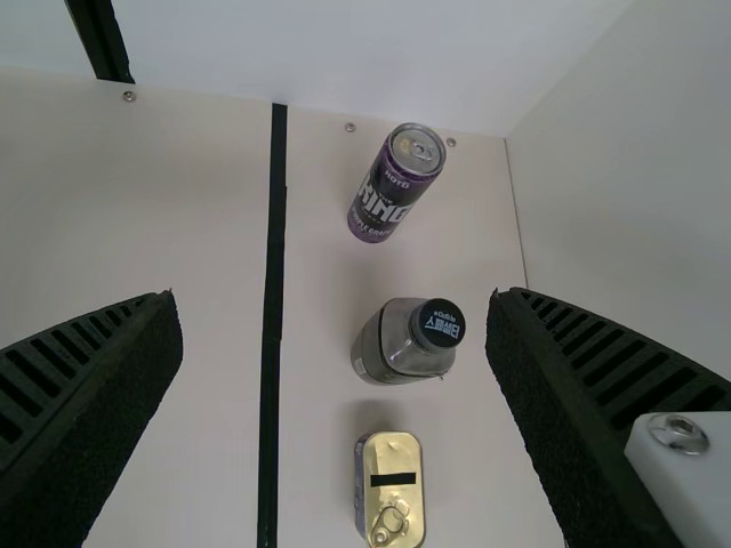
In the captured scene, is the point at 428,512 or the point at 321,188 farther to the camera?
the point at 321,188

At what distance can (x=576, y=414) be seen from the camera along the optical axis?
0.07 metres

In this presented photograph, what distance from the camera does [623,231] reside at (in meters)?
0.43

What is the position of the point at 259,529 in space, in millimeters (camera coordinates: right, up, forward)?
(-96, -230, 399)

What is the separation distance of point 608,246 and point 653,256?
0.175 ft

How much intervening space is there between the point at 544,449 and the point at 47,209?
0.51 m

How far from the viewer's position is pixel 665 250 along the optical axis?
1.274 feet

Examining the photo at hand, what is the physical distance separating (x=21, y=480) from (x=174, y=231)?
17.31 inches

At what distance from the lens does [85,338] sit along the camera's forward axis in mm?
90

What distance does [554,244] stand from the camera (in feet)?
1.73

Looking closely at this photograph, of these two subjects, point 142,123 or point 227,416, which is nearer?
point 227,416

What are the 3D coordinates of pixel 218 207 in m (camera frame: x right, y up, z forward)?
(-0.161, 0.072, 0.489)

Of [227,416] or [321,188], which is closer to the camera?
[227,416]

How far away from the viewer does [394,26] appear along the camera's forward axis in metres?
0.46

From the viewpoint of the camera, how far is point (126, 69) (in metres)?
0.49

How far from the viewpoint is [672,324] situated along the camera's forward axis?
0.38 metres

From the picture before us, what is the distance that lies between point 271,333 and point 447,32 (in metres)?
0.36
